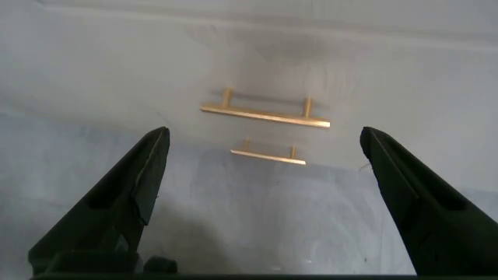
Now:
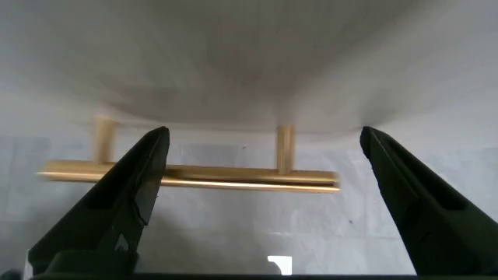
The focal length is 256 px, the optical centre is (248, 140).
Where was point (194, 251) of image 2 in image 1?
[226, 261]
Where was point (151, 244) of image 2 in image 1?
[193, 249]
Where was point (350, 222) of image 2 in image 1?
[365, 260]
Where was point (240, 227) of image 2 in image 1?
[267, 247]
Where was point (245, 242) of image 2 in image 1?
[269, 261]
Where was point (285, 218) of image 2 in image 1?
[306, 246]
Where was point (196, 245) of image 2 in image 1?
[228, 256]
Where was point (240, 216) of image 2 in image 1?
[268, 238]
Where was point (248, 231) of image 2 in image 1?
[273, 252]
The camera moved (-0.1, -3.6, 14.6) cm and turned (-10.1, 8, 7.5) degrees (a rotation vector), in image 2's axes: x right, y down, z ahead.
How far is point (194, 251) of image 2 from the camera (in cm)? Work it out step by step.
Match in image 1: (226, 261)
Lens distortion: small
Corrected for the turn = (226, 261) rotated by (10.1, -8, -7.5) degrees = (205, 215)
Disparity in y = 215 − 251 = -36 px
Pixels from centre = 215 − 140 = 75 px
Depth = (focal length × move down − pixels from centre × move ahead) ÷ disparity = (256 × (-3.6) − 75 × 14.6) ÷ (-36) = (-921.6 − 1095) ÷ (-36) = -2016.6 ÷ (-36) = 56.0 cm
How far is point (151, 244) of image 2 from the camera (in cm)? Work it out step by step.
Match in image 1: (193, 249)
Lens distortion: small
Corrected for the turn = (193, 249) rotated by (10.1, -8, -7.5) degrees = (170, 210)
Disparity in y = 210 − 244 = -34 px
Pixels from centre = 210 − 140 = 70 px
Depth = (focal length × move down − pixels from centre × move ahead) ÷ disparity = (256 × (-3.6) − 70 × 14.6) ÷ (-34) = (-921.6 − 1022) ÷ (-34) = -1943.6 ÷ (-34) = 57.2 cm
